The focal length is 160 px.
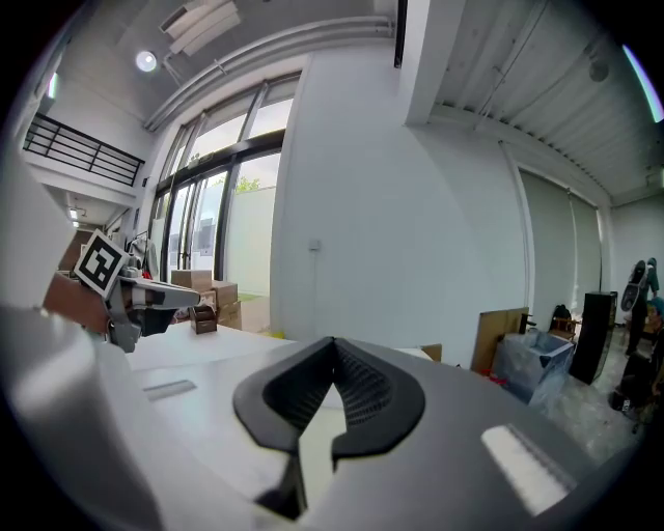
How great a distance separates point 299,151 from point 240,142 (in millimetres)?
1284

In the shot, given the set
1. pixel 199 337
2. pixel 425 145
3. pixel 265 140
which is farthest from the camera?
pixel 265 140

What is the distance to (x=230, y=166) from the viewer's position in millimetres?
1741

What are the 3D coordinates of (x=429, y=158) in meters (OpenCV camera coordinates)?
(0.809, -0.889, 1.077)

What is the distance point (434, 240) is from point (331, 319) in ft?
3.229

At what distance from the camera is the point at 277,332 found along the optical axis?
1182 millimetres

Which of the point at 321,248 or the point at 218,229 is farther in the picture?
the point at 218,229

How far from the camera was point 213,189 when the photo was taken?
1.869 meters

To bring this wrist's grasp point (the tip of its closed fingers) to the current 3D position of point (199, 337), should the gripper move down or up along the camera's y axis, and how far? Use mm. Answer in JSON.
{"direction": "down", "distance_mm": 279}

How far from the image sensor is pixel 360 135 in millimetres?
1178

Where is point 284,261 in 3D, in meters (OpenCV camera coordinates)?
(-0.400, 0.000, 1.231)

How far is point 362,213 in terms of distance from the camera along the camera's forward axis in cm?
115.0

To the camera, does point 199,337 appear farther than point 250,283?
No

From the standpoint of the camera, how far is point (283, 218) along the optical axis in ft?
4.091

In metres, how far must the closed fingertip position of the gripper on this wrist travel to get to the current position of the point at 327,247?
1.088

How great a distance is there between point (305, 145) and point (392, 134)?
80.6cm

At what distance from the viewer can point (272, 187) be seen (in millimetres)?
1648

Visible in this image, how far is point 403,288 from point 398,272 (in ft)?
0.411

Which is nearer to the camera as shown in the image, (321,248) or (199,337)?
(199,337)

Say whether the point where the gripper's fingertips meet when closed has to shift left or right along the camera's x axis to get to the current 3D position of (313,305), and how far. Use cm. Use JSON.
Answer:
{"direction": "left", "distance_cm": 15.1}

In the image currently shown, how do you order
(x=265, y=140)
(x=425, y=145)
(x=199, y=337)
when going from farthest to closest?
(x=265, y=140), (x=425, y=145), (x=199, y=337)

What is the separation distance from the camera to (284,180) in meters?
1.254

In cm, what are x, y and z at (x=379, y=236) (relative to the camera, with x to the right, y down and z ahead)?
(33.0, -18.4, 112.2)

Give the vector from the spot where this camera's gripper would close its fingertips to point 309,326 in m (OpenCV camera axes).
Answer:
(-0.187, 0.454, 1.068)

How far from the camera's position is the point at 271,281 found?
121.4cm

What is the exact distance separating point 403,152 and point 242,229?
6.130 ft

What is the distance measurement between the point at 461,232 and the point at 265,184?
2.056m
